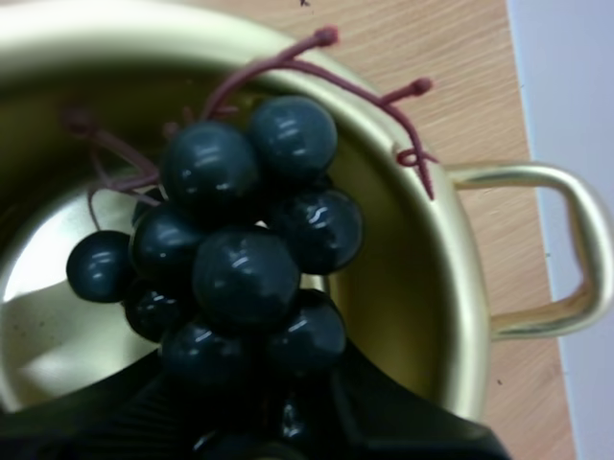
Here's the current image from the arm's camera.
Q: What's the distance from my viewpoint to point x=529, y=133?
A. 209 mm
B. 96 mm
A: A. 209 mm
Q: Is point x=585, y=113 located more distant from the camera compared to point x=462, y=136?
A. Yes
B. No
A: A. Yes
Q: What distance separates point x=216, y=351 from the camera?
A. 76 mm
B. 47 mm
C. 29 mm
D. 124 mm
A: A. 76 mm
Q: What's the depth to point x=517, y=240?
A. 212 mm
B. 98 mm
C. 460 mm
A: A. 212 mm
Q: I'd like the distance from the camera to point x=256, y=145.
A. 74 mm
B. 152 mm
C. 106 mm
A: A. 74 mm
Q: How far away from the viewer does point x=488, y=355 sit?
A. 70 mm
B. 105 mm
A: B. 105 mm
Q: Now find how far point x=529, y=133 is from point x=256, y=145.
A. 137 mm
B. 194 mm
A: B. 194 mm
